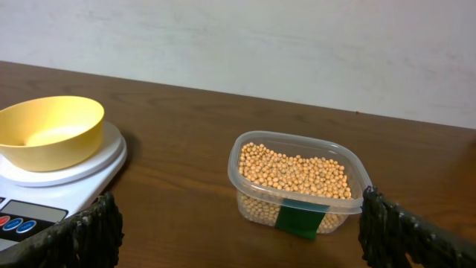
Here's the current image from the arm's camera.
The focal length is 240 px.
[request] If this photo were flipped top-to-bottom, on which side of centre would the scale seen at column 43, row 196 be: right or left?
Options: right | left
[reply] left
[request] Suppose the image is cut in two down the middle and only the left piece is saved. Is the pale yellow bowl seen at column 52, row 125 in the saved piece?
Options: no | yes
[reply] yes
